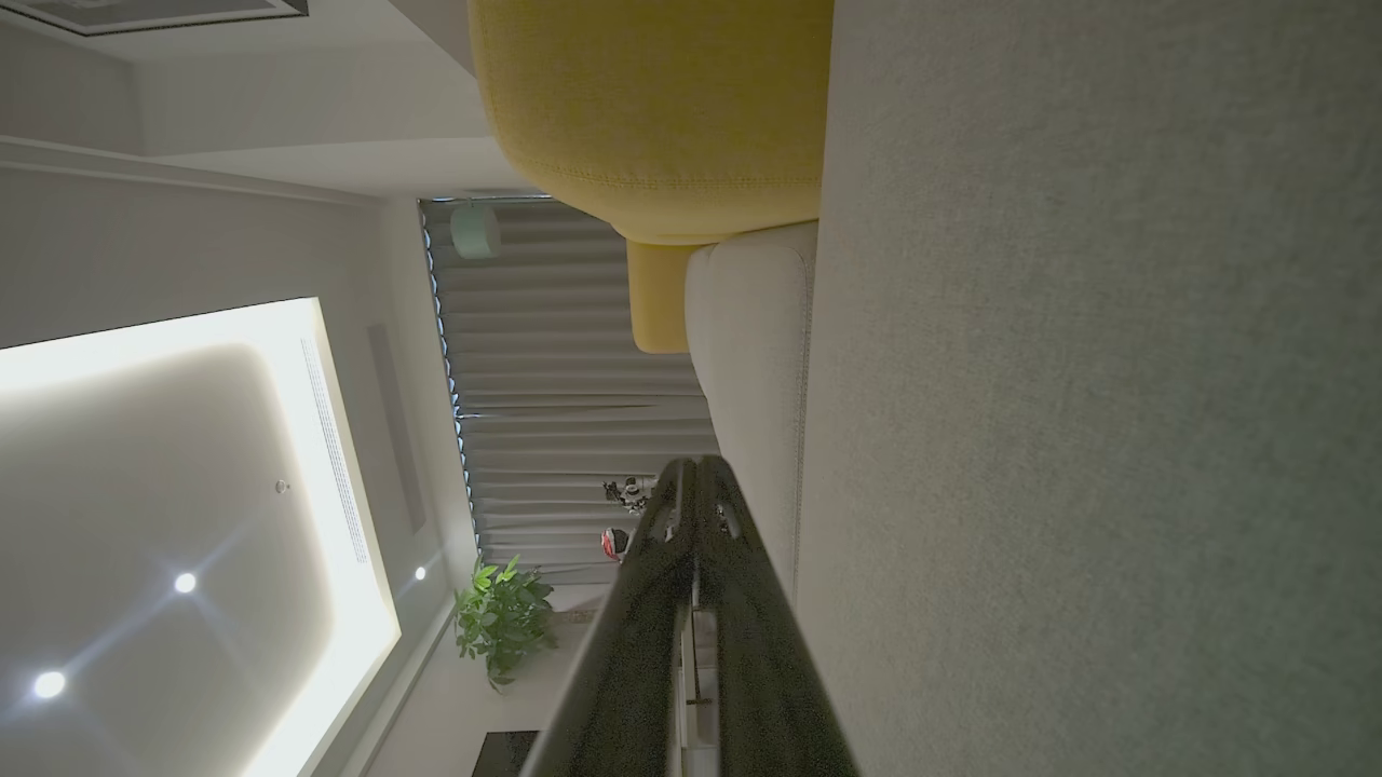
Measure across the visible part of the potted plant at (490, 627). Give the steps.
Physical size ≈ 75.8 cm
Edge pixels: (461, 656), (540, 578)
Size in the image = √((540 - 461)² + (656 - 578)²) = 111 px
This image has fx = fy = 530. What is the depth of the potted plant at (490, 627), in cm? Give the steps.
Distance from the camera = focal length · physical size / size in the image = 530 · 75.8 / 111 = 361.9 cm
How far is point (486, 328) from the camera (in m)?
3.801
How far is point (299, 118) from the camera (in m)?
1.626
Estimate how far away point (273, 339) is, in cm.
272.8
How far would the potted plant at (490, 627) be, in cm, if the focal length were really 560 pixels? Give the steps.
Distance from the camera = focal length · physical size / size in the image = 560 · 75.8 / 111 = 382.4 cm
